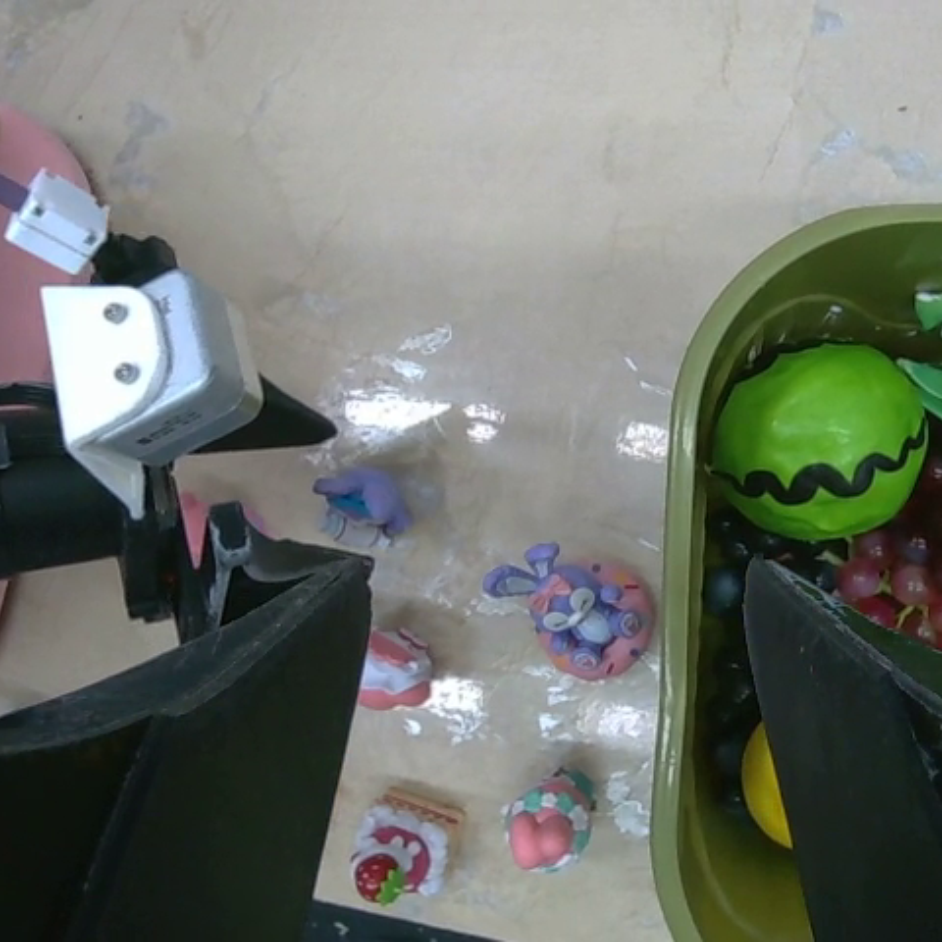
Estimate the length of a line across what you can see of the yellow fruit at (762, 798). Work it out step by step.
Real size ~ 3.8 cm
Endpoints: (749, 741), (773, 841)
Apparent size = sqrt((773 - 749)**2 + (841 - 741)**2) = 103 px
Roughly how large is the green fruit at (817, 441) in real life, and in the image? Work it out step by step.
Real size ~ 7.6 cm
Endpoints: (715, 441), (925, 441)
Apparent size = 925 - 715 = 210 px
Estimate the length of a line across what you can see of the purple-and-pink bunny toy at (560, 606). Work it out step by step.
Real size ~ 4.6 cm
Endpoints: (538, 630), (599, 566)
Apparent size = sqrt((599 - 538)**2 + (630 - 566)**2) = 88 px
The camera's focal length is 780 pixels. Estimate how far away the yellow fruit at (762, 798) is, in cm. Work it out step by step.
Depth = focal length * real size / apparent size = 780 * 3.8 / 103 = 28.8 cm
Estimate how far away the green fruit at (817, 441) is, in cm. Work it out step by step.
Depth = focal length * real size / apparent size = 780 * 7.6 / 210 = 28.2 cm
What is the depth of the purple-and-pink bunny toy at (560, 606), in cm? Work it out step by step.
Depth = focal length * real size / apparent size = 780 * 4.6 / 88 = 40.8 cm
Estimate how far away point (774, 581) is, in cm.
12.9
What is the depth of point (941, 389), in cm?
31.3
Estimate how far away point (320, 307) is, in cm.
45.9
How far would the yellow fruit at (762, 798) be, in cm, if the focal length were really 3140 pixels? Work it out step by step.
Depth = focal length * real size / apparent size = 3140 * 3.8 / 103 = 115.8 cm
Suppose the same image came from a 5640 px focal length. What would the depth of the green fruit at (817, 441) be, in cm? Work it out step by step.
Depth = focal length * real size / apparent size = 5640 * 7.6 / 210 = 204.1 cm
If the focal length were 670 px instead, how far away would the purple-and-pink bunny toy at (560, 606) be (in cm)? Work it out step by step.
Depth = focal length * real size / apparent size = 670 * 4.6 / 88 = 35.0 cm
